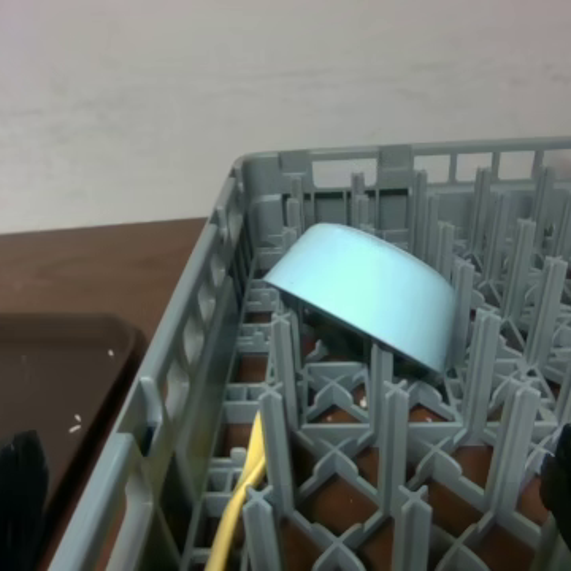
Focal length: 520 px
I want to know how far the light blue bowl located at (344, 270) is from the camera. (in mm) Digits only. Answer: 263
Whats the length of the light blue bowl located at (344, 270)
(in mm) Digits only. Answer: 98
